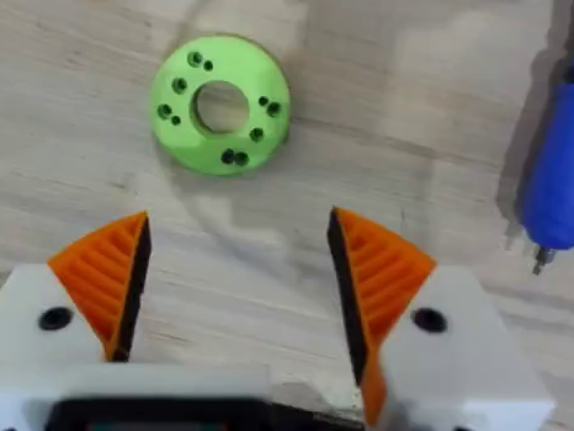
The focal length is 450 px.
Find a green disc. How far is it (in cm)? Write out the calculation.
Position in the image: (218, 57)
Edge pixels: (152, 105), (290, 105)
Size in the image = 290 - 152 = 138 px
Real size ≈ 8.6 cm
Depth = focal length * real size / size in the image = 450 * 8.6 / 138 = 28.0 cm
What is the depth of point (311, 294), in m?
0.351
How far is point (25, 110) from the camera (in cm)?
31.1
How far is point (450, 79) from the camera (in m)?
0.283
